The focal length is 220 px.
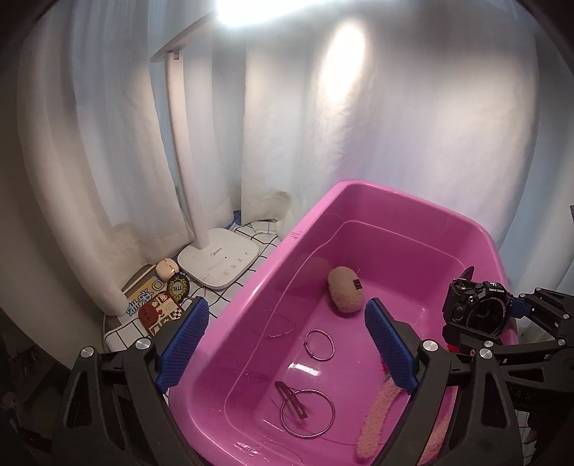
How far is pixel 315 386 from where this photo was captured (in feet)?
0.819

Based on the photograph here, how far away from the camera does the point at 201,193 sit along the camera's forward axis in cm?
39.6

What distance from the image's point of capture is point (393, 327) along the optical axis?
0.082 meters

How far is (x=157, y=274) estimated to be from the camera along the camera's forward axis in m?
0.394

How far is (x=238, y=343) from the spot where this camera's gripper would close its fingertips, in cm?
5.8

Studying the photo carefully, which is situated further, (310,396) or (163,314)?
(163,314)

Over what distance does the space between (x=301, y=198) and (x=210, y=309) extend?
0.817ft

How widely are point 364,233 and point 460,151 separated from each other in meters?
0.206

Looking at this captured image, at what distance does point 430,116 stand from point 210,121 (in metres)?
0.370

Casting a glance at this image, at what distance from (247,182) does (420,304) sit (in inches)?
16.24

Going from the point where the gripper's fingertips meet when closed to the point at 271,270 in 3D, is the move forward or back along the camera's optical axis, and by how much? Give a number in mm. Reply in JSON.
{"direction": "forward", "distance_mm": 43}

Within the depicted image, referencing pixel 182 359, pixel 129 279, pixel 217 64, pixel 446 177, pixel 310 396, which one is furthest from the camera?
pixel 129 279

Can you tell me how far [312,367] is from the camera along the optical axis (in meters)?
0.271

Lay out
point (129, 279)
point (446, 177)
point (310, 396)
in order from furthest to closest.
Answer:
point (129, 279)
point (446, 177)
point (310, 396)

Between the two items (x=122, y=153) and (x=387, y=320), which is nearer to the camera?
(x=387, y=320)

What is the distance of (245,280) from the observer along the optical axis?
0.397m

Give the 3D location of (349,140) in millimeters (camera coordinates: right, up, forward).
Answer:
(80, 128, 258)

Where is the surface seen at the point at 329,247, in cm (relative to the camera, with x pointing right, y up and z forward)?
(5.9, -1.3, 30.3)

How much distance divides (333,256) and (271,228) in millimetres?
211

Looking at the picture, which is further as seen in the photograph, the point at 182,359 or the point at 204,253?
the point at 204,253

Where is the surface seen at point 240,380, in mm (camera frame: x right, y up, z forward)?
(-41, -125, 162)

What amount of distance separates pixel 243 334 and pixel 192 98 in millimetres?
348

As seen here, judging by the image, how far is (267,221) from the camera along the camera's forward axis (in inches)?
20.67

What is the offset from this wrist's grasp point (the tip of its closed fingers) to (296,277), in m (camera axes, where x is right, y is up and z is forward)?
(0.010, -0.005, 0.092)

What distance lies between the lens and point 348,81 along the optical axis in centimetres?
20.9

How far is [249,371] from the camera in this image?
176mm

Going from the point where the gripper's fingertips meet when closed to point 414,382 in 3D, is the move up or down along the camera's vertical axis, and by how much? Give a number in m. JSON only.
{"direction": "down", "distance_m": 0.017}
